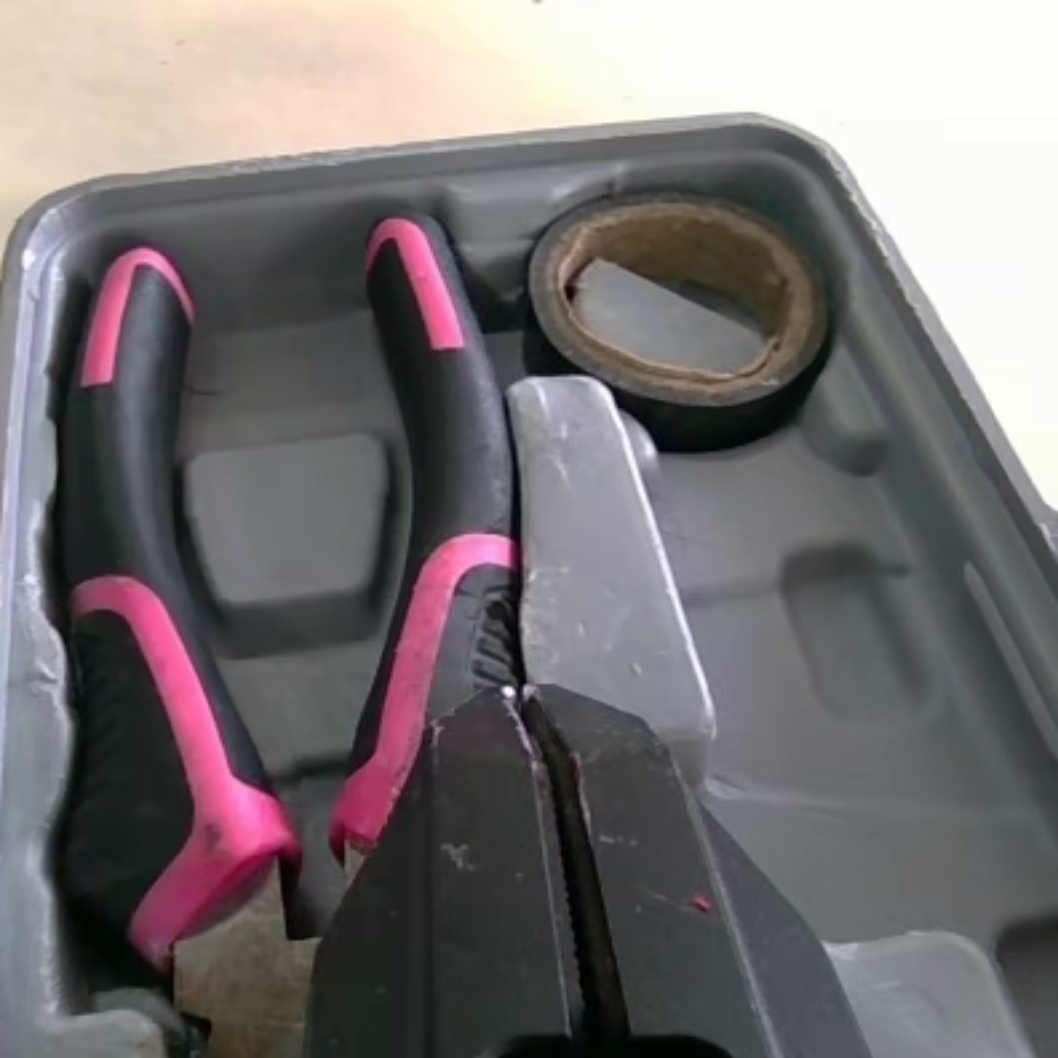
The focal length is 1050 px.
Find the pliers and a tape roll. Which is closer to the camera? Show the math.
Pliers: at (177, 826), depth ≈ 10.1 cm
Tape roll: at (701, 241), depth ≈ 15.0 cm
Compare the depths: 10.1 < 15.0
Answer: pliers
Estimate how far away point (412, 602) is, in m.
0.115
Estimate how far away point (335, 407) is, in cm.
14.4
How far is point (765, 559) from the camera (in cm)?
12.8
